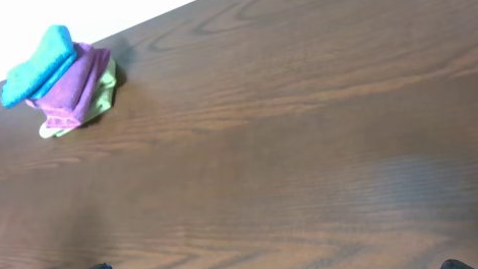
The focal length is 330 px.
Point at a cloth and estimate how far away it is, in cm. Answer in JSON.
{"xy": [43, 65], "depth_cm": 55.7}
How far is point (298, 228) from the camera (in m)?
0.354
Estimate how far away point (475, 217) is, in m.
0.289
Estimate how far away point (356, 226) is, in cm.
32.9
